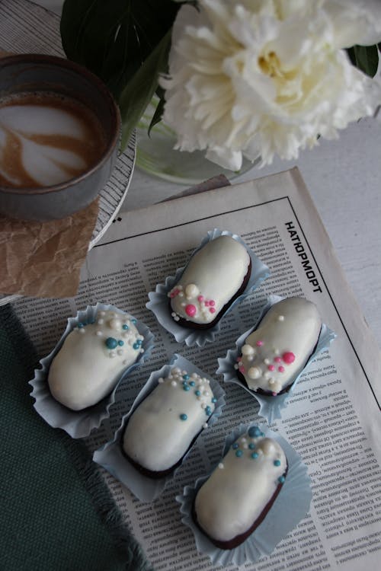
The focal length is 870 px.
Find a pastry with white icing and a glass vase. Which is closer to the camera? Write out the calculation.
Pastry with white icing: at (241, 489), depth ~ 54.3 cm
Glass vase: at (173, 159), depth ~ 66.8 cm
Compare the depths: 54.3 < 66.8
Closer: pastry with white icing
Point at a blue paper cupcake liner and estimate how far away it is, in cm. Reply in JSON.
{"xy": [114, 446], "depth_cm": 57.4}
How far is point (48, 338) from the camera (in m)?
0.61
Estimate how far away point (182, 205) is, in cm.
65.8
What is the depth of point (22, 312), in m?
0.62
